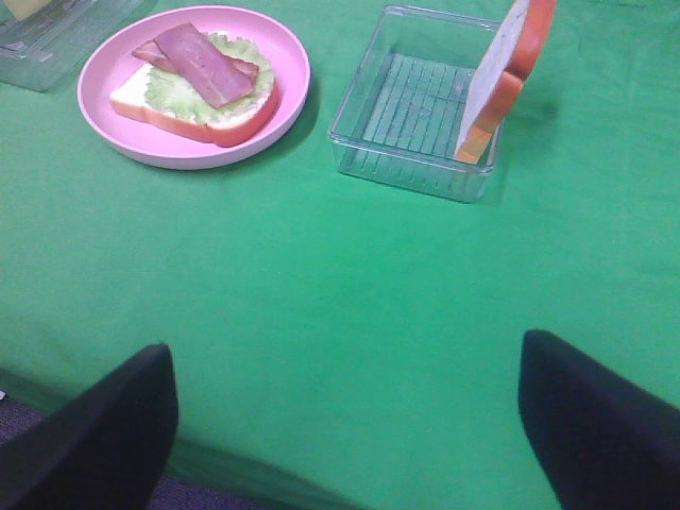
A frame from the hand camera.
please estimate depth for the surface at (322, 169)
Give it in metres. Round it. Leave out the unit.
0.45

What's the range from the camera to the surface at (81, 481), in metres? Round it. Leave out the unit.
0.08

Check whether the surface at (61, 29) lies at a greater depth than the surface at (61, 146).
Yes.

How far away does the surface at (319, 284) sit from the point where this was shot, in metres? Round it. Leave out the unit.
0.39

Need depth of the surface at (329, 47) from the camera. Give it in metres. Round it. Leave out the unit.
0.55

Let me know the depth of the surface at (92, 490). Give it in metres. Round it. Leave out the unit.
0.08

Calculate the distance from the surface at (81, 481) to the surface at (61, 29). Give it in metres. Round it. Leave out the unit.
0.58

